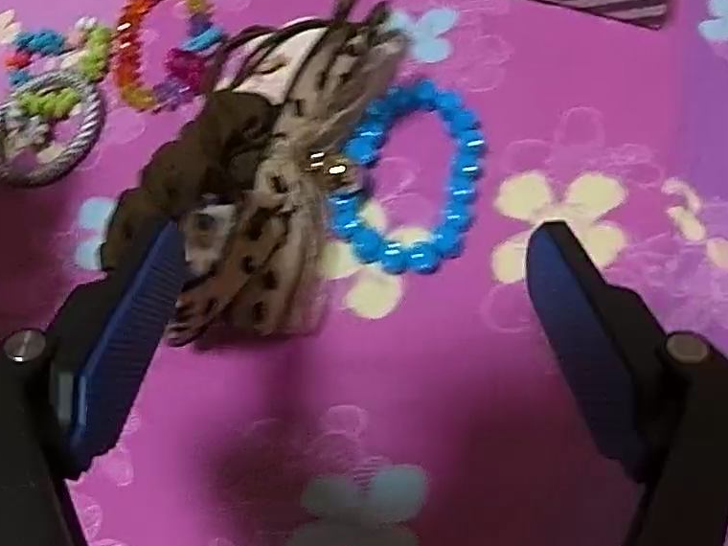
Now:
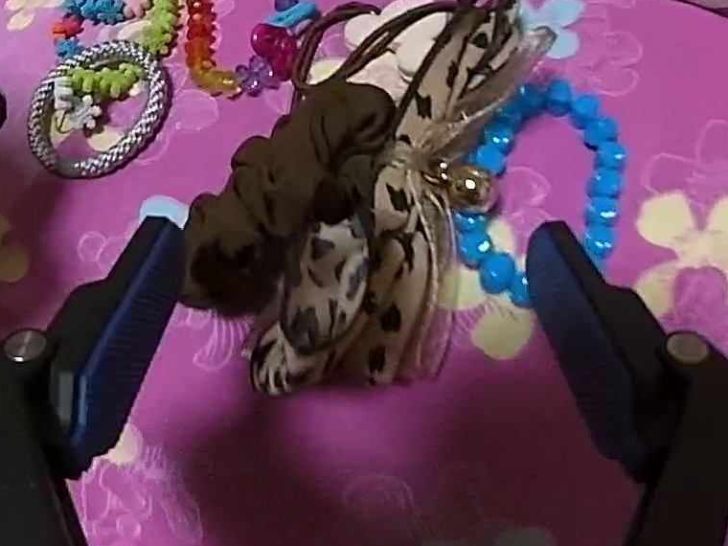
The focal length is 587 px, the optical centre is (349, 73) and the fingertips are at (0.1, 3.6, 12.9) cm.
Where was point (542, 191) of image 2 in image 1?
[411, 176]
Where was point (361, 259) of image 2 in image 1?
[233, 226]
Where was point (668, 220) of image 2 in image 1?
[526, 197]
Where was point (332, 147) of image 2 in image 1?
[221, 144]
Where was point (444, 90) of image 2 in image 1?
[315, 93]
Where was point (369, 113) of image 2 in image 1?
[251, 116]
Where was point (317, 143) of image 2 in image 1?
[205, 140]
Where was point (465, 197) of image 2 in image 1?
[333, 181]
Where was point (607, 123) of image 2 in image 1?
[468, 114]
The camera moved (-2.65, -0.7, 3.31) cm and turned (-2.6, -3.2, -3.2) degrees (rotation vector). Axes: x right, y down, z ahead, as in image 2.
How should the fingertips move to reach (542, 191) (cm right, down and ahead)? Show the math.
Match in image 1: (411, 176)
Lens distortion: too large to triangulate
Depth by eye ≈ 16.3 cm
Right of the camera ≈ 5.7 cm
Down from the camera ≈ 3.4 cm
Offset = (right, down, depth) - fingertips = (5.7, 3.4, 16.3) - (0.1, 3.6, 12.9) = (5.6, -0.2, 3.4) cm
Would closing now pinch that exact spot? no
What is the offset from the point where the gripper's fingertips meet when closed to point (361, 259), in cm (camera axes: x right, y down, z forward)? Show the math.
Match in image 1: (233, 226)
Lens distortion: small
With the camera's turn undone = (233, 226) rotated by (2.6, 3.2, 3.2) degrees = (260, 191)
Shift in x = 260 - 361 = -101 px
Pixels from centre = 260 - 349 = -89 px
Depth = (focal length * move right - pixels from centre * move ahead) / shift = (587 * (-2.65) - (-89) * 3.31) / (-101) = (-1555.55 - (-294.59)) / (-101) = -1260.96 / (-101) = 12.5 cm
Right of the camera = (x - centre x) * depth / focal length = (361 - 349) * 12.5 / 587 = 0.3 cm
Down from the camera = (y - centre y) * depth / focal length = (259 - 73) * 12.5 / 587 = 4.0 cm
Offset = (right, down, depth) - fingertips = (0.3, 4.0, 12.5) - (0.1, 3.6, 12.9) = (0.2, 0.4, -0.4) cm
Would closing now pinch that exact spot? yes
